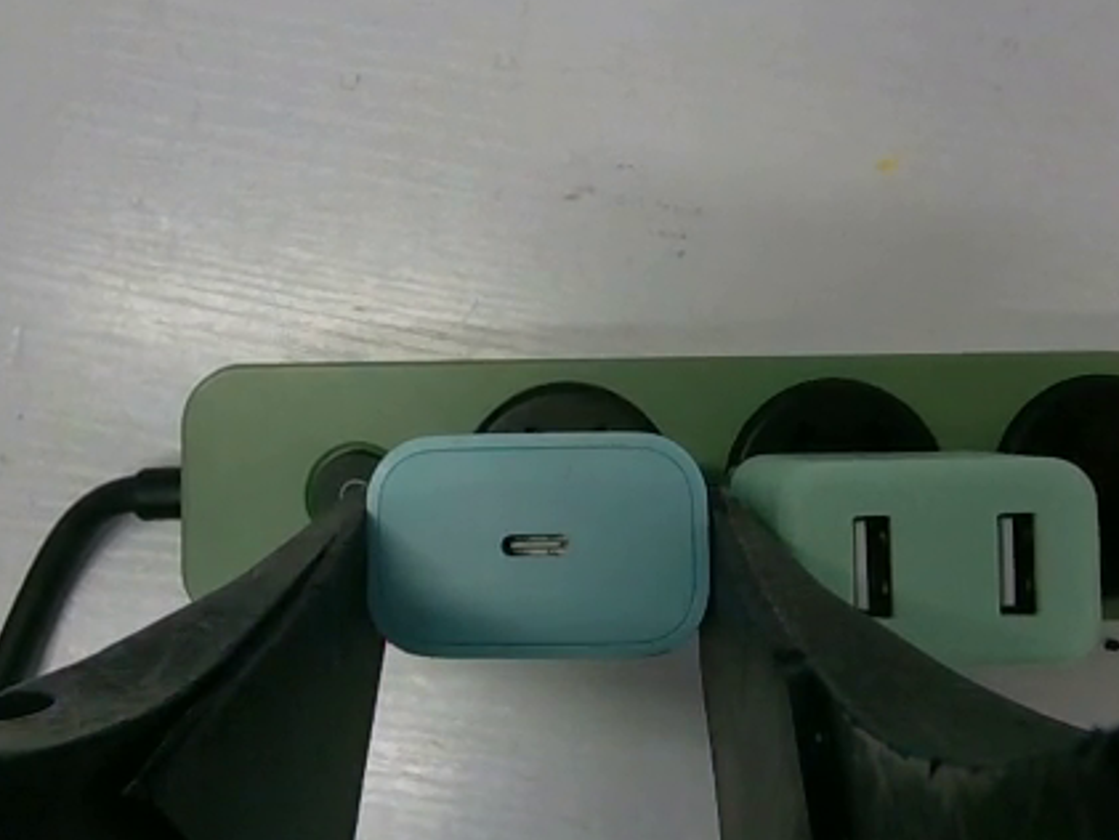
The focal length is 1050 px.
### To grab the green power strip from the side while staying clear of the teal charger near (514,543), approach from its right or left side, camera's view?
left

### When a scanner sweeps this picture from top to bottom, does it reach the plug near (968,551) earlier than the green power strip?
no

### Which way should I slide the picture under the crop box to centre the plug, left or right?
left

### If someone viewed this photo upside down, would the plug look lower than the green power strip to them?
no

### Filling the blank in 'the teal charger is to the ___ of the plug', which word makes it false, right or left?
right

